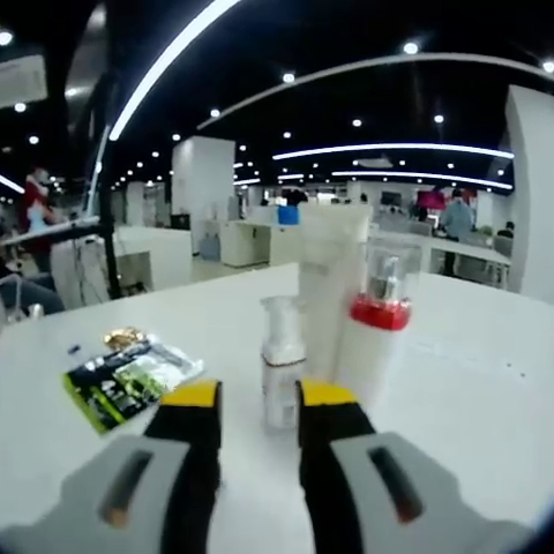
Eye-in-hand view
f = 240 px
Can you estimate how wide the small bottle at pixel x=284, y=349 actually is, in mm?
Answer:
29 millimetres
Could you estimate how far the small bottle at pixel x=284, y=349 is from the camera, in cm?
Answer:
15.3 centimetres
